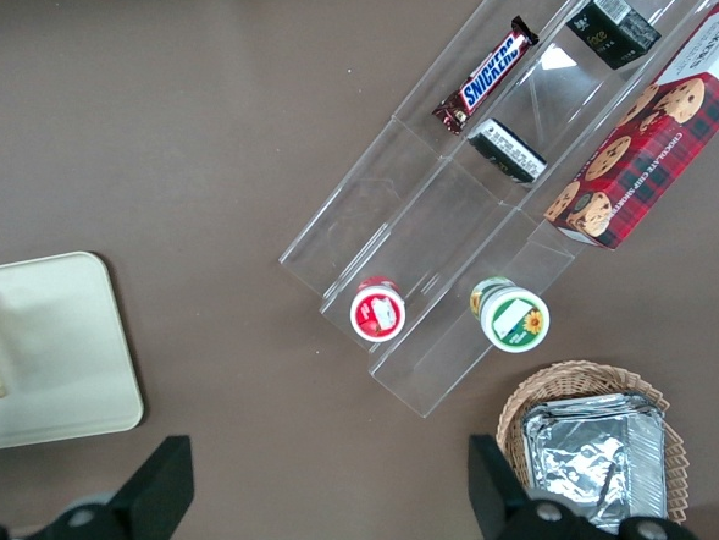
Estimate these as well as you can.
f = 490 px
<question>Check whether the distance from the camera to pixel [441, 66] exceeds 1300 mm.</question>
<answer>nope</answer>
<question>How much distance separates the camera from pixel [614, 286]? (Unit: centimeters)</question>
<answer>Close to 61.2 cm.</answer>
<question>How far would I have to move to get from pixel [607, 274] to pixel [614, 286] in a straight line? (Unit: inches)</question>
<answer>About 0.7 in apart.</answer>
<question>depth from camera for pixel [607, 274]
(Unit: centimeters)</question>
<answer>About 61.1 cm from the camera.</answer>
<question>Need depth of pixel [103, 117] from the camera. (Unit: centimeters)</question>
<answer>Maybe 61.3 cm.</answer>
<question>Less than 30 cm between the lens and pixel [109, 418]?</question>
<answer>nope</answer>
